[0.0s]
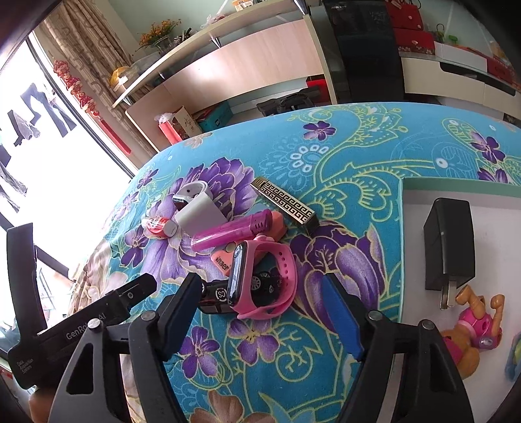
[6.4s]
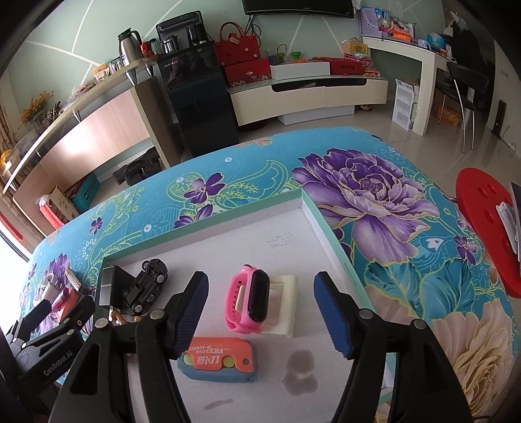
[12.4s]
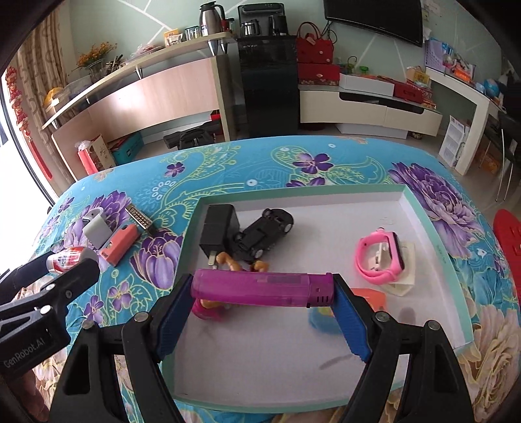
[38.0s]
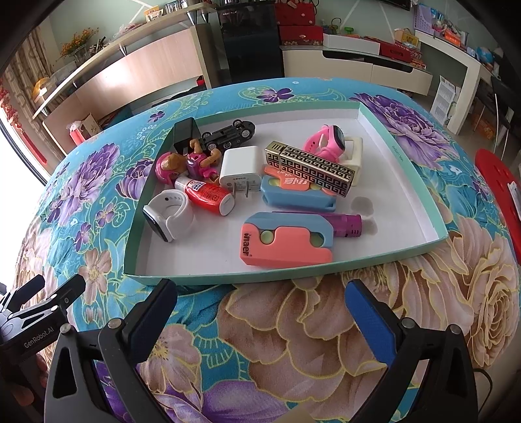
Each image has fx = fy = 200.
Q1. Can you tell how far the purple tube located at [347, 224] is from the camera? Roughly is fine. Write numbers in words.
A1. sixteen centimetres

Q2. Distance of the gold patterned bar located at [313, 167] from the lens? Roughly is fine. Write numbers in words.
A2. fifteen centimetres

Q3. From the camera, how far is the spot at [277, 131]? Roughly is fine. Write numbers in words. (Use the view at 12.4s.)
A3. one hundred twenty centimetres

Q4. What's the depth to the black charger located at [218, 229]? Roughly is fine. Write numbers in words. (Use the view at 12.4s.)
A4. twenty centimetres

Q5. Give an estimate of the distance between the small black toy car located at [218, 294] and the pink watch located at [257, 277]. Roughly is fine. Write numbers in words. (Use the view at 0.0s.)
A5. three centimetres

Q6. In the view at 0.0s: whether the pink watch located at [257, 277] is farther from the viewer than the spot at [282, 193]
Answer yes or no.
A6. no

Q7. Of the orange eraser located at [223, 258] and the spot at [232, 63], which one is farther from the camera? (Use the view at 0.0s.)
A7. the spot at [232, 63]

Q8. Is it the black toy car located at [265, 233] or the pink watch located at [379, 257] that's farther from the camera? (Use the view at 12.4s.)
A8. the black toy car

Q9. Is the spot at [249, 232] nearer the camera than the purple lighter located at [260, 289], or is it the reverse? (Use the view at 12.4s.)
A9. the purple lighter located at [260, 289]

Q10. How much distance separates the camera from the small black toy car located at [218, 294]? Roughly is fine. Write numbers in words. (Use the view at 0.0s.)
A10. fourteen centimetres

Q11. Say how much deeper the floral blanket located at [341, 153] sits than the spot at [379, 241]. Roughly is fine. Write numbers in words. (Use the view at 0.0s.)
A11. six centimetres

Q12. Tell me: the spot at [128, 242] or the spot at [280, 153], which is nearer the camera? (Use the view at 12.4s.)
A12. the spot at [128, 242]

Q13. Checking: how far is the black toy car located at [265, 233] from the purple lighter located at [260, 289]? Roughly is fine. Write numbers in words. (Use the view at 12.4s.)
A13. eleven centimetres

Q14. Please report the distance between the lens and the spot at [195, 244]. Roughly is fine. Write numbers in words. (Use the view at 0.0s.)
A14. eighteen centimetres

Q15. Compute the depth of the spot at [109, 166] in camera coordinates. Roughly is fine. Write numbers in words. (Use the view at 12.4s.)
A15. one hundred fifteen centimetres

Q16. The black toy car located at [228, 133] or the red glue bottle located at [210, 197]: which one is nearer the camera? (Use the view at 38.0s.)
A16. the red glue bottle

